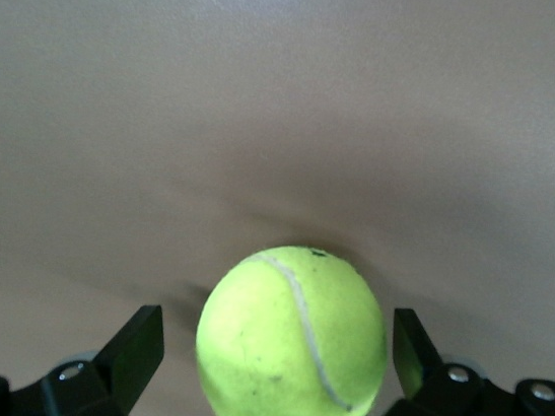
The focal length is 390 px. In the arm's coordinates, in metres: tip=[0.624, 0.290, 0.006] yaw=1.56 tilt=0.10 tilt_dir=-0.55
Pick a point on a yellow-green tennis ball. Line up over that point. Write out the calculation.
Yellow-green tennis ball: at (290, 335)
Where the gripper would land: (282, 317)
Offset right in the image ≈ 0.008 m
Offset up in the image ≈ 0.021 m, after correcting for the viewing angle (in raw pixels, the point is below the landing spot)
Image right, in the arm's axes = (cos(yaw), sin(yaw)) = (cos(1.56), sin(1.56)) = (0.011, 1.000)
Image up, in the arm's axes = (-sin(yaw), cos(yaw)) = (-1.000, 0.011)
Move = offset right × image right + offset up × image up = 0.008 × (0.011, 1.000) + 0.021 × (-1.000, 0.011) = (-0.021, 0.008) m
Target = tip + move = (0.624, 0.290) + (-0.021, 0.008) = (0.603, 0.298) m
Length of the move = √((-0.021)² + 0.008²) = 0.022 m
Already lined up (within 0.02 m)? 0.022 ≥ 0.02, so no
